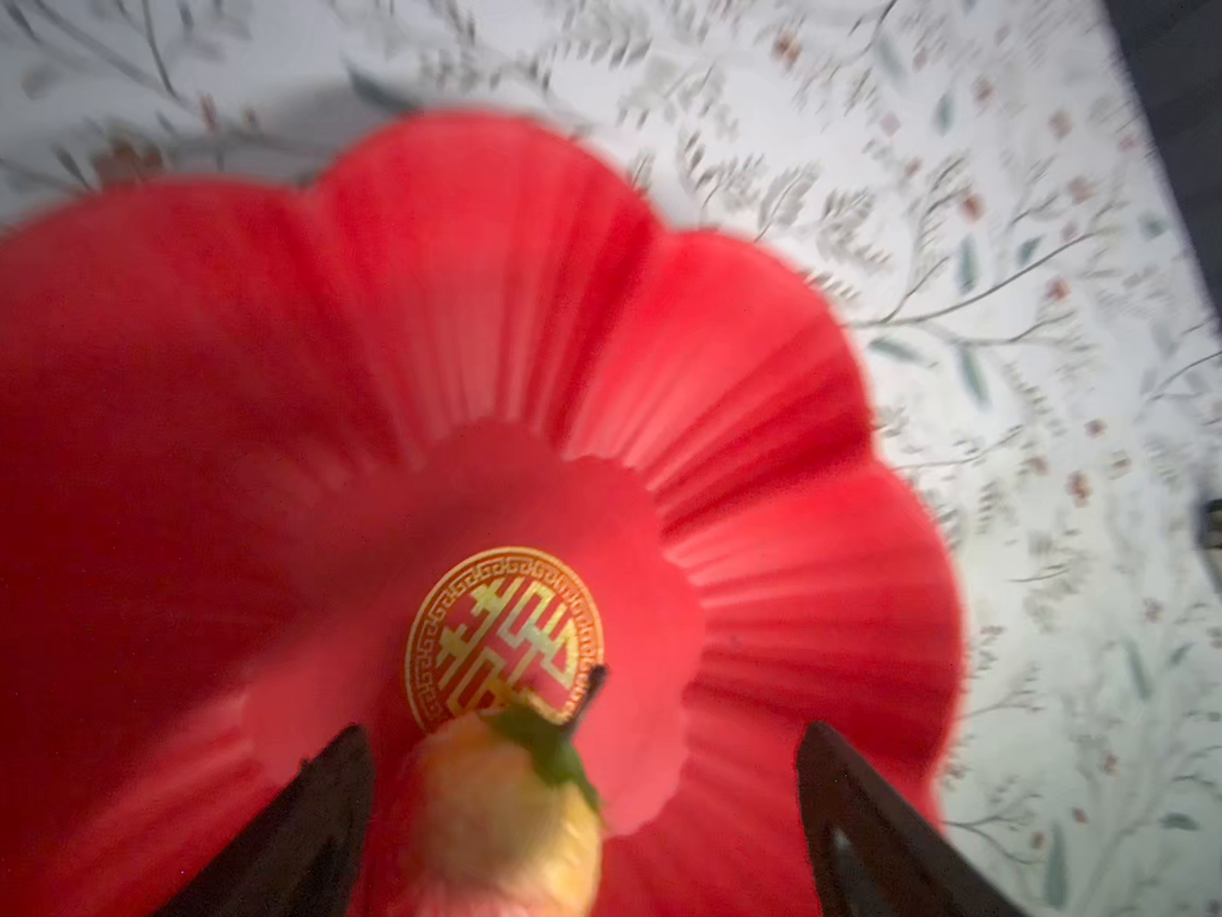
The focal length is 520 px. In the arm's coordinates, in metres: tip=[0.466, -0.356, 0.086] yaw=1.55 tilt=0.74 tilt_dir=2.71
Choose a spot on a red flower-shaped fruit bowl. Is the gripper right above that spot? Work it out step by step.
Red flower-shaped fruit bowl: pixel (396, 441)
Where the gripper would land: (536, 715)
Offset right in the picture ≈ -0.034 m
Offset up in the picture ≈ 0.065 m
Picture right, in the arm's axes = (cos(yaw), sin(yaw)) = (cos(1.55), sin(1.55)) = (0.021, 1.000)
Picture up, in the arm's axes = (-sin(yaw), cos(yaw)) = (-1.000, 0.021)
Move = offset right * picture right + offset up * picture up = -0.034 * (0.021, 1.000) + 0.065 * (-1.000, 0.021) = (-0.066, -0.033) m
Target = tip + move = (0.466, -0.356) + (-0.066, -0.033) = (0.400, -0.389) m
Distance to move = sqrt((-0.066)^2 + (-0.033)^2) = 0.074 m
Lined up (within 0.02 m)? 0.074 >= 0.02, so no
